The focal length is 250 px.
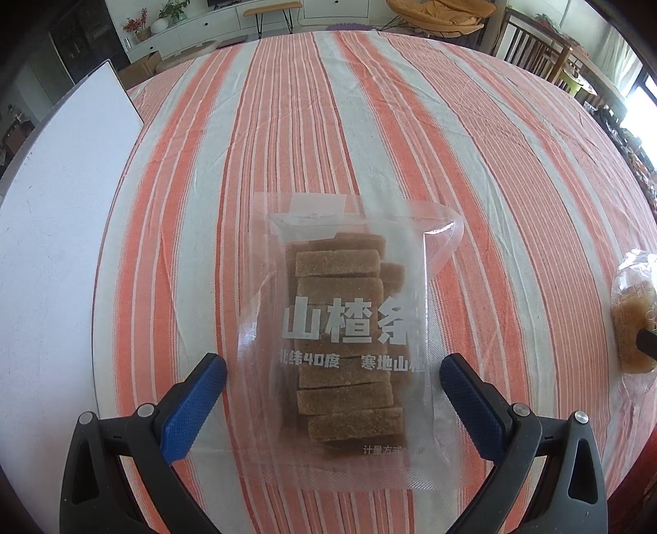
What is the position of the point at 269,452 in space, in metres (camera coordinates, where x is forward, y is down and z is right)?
(0.096, 0.079, -0.029)

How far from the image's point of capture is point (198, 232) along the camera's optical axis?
13.0 centimetres

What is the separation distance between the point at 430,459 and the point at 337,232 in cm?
12.5

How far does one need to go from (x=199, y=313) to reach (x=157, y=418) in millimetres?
66

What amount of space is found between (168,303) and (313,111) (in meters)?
0.170

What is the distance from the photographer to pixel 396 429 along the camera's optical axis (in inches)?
3.38

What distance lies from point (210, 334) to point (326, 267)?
6.6 centimetres

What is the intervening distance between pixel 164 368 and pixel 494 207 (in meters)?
0.221

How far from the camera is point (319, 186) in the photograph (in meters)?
0.139

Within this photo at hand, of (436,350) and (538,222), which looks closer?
(436,350)

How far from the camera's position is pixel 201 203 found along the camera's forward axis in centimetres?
13.7

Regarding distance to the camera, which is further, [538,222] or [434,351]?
[538,222]

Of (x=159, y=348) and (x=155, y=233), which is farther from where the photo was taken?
(x=155, y=233)

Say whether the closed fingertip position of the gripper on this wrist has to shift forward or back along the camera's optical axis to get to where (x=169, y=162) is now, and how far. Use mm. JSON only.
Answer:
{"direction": "forward", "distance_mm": 21}

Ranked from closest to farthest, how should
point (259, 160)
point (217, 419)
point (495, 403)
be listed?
point (495, 403), point (217, 419), point (259, 160)

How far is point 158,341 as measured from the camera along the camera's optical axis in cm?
11.0

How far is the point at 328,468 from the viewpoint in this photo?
0.093 m

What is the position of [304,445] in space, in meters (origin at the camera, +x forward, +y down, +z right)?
(0.097, 0.074, -0.012)

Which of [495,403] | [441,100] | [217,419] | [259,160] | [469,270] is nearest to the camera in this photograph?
[495,403]

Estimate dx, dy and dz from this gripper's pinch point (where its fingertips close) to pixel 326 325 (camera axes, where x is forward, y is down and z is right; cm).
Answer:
(-3.4, -1.8, -0.2)

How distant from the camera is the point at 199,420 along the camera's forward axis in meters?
0.076

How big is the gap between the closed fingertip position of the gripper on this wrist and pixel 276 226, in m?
0.071

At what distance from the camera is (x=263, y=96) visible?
0.175 meters

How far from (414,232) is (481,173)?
0.273 feet

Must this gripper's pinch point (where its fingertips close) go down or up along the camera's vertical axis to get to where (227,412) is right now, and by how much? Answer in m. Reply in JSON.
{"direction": "down", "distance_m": 0.027}

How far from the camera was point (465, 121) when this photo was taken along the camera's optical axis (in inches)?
6.62

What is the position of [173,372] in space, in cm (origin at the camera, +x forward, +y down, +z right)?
(10.6, 4.7, -8.2)
